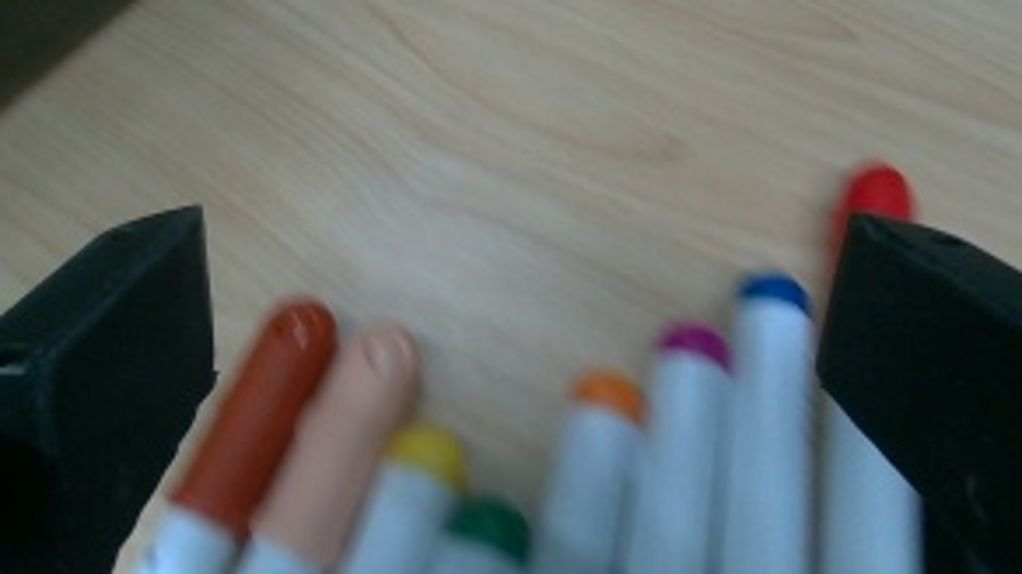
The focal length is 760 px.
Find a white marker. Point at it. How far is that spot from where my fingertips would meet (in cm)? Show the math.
Where the fingertips would meet: pixel (500, 260), depth ≈ 11.2 cm
White marker: pixel (670, 516), depth ≈ 13.3 cm
Forward = object depth - fingertip depth = 13.3 - 11.2 = 2.1 cm
Right of the fingertips ≈ 3.2 cm
Down from the fingertips ≈ 4.6 cm
Total distance = √(forward² + right² + down²) = √(2.1² + 3.2² + 4.6²) = 6.0 cm
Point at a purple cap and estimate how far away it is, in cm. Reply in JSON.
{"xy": [691, 337], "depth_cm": 15.1}
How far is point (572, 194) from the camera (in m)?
0.186
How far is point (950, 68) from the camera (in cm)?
20.2
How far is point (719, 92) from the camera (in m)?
0.201
